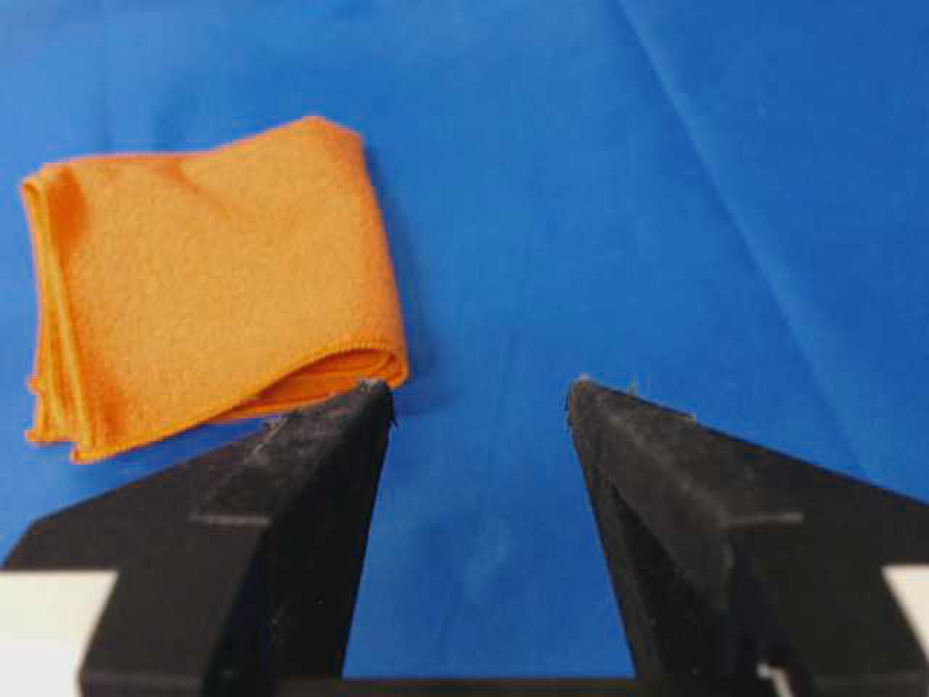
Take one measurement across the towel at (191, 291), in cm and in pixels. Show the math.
Actual size ~ 14.4 cm
Edge pixels: (38, 318), (390, 257)
Size in the image = sqrt((390 - 38)**2 + (318 - 257)**2) = 357 px
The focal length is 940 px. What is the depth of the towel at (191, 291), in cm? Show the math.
Depth = focal length * actual size / size in the image = 940 * 14.4 / 357 = 37.9 cm
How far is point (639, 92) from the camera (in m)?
0.48
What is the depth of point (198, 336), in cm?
37.8
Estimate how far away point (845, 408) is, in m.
0.37
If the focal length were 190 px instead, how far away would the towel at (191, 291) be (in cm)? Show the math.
Depth = focal length * actual size / size in the image = 190 * 14.4 / 357 = 7.7 cm
